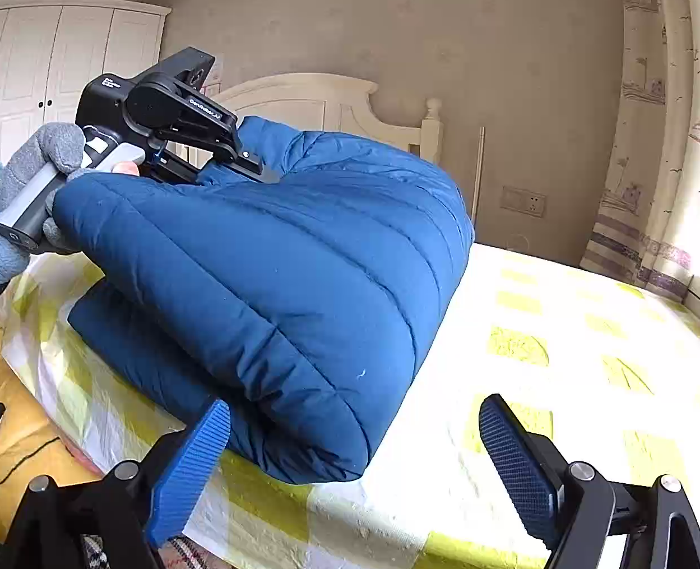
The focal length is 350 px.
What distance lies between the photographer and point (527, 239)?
1210 millimetres

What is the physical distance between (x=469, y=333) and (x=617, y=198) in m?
0.89

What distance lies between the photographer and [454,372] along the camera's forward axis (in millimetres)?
238

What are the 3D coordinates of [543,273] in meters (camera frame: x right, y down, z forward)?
(0.312, -0.021, 0.498)

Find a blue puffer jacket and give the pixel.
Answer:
(285, 285)

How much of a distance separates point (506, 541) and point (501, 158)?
132.2 cm

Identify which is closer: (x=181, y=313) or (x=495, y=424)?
(x=495, y=424)

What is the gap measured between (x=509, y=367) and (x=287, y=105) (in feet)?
5.16

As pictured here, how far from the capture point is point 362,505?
5.24 inches

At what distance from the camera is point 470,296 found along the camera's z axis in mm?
384

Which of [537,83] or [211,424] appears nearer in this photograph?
[211,424]

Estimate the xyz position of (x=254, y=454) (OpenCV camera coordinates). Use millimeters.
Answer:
(-44, 77, 140)

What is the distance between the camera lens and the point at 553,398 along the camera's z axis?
209 mm

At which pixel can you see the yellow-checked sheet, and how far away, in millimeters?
(576, 363), 253 millimeters

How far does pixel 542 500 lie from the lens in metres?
0.06

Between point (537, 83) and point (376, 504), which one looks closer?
point (376, 504)

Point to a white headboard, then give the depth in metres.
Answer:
(330, 105), 1.373 metres

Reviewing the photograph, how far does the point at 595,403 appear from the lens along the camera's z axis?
0.20 m

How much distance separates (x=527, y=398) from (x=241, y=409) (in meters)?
0.19

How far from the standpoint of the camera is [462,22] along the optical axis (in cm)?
105.1

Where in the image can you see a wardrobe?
(33, 88)
